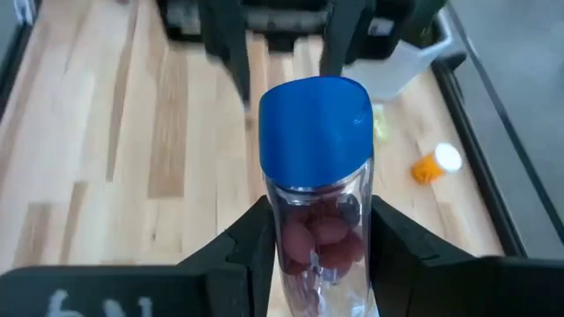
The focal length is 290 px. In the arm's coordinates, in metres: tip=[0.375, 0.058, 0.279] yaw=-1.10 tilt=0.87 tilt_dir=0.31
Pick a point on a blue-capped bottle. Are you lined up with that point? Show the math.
Blue-capped bottle: at (318, 176)
Where the gripper would land, going straight down: (314, 208)
Error right in the image ≈ -0.008 m
Error up in the image ≈ -0.002 m
Image right, in the arm's axes = (cos(yaw), sin(yaw)) = (cos(-1.10), sin(-1.10)) = (0.454, -0.891)
Image up, in the arm's axes = (-sin(yaw), cos(yaw)) = (0.891, 0.454)
Move = error right · image right + error up · image up = -0.008 · (0.454, -0.891) + (-0.002) · (0.891, 0.454) = (-0.005, 0.006) m
Target = tip + move = (0.375, 0.058) + (-0.005, 0.006) = (0.370, 0.064) m
Length of the move = √((-0.005)² + 0.006²) = 0.008 m
Lined up (within 0.02 m)? 0.008 < 0.02, so yes
